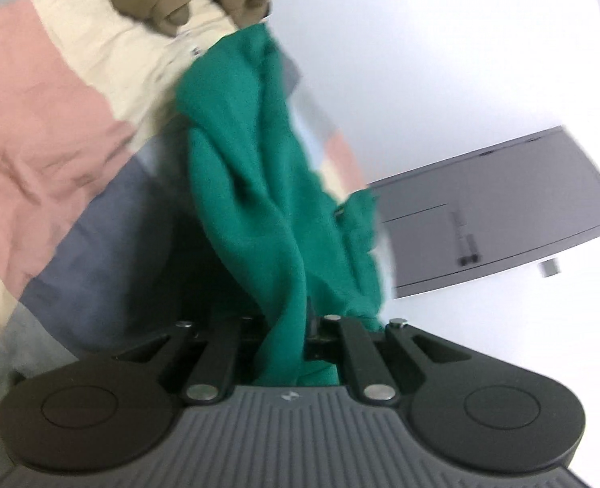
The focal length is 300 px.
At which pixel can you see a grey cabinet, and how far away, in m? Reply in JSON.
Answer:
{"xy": [513, 206], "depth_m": 1.295}

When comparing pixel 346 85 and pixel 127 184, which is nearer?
pixel 127 184

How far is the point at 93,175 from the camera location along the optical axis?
18.3cm

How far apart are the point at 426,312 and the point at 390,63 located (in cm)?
124.1

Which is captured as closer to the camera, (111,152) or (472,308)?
(111,152)

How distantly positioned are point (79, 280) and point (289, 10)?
4.910ft

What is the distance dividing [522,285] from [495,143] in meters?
0.94

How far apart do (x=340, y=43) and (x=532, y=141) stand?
132.8cm

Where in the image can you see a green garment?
(260, 190)

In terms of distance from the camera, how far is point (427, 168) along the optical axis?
1.72m

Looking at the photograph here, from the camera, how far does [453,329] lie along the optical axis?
1.17m

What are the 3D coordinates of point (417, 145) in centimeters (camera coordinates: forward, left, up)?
(162.2, -70.1, 58.4)

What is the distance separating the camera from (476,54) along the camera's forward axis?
1.13 m

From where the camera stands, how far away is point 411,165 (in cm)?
173.8

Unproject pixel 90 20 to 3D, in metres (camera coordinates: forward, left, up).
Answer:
(0.183, 0.215, 0.228)

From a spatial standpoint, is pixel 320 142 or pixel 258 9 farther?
pixel 320 142

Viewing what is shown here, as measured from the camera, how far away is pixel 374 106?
4.856 feet

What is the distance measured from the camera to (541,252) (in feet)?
3.61

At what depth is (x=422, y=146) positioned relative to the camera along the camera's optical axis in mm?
1624
